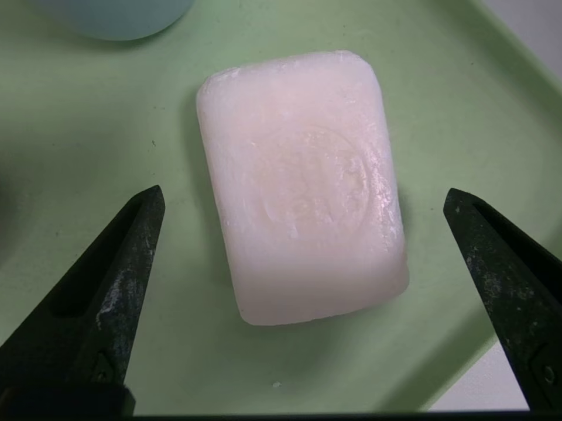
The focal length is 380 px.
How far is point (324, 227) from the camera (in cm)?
12.1
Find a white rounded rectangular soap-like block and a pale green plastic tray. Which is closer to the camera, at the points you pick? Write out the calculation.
White rounded rectangular soap-like block: at (304, 183), depth ≈ 12.0 cm
Pale green plastic tray: at (518, 110), depth ≈ 14.5 cm
Comparison: 12.0 < 14.5
Answer: white rounded rectangular soap-like block
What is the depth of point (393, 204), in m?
0.121
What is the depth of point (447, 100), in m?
0.145
